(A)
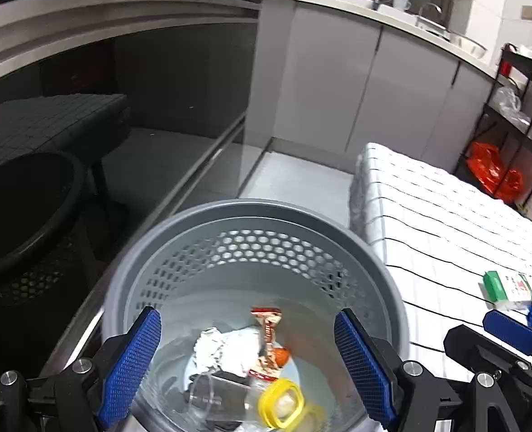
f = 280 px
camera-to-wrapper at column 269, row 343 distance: 15.1 inches
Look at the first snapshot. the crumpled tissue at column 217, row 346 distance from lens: 15.8 inches
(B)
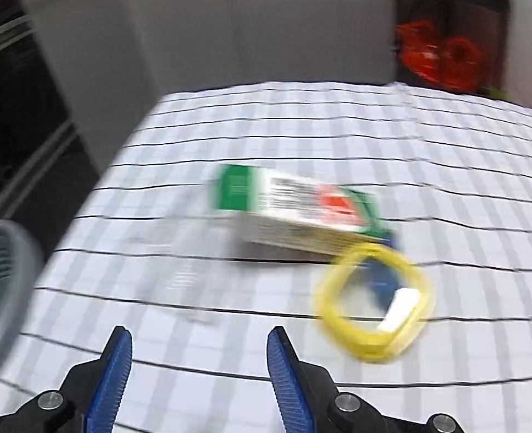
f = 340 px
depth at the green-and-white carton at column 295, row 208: 9.0 inches
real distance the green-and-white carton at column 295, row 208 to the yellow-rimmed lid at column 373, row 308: 3.4 inches
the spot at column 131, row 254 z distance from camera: 10.8 inches
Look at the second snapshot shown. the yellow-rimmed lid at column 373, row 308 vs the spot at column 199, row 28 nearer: the yellow-rimmed lid at column 373, row 308
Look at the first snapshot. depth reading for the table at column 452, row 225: 15.4 inches
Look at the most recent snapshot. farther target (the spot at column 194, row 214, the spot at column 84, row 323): the spot at column 194, row 214
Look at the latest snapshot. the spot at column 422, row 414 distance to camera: 6.3 inches
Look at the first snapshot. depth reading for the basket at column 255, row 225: 12.6 inches
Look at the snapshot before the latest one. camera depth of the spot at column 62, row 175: 7.6 inches
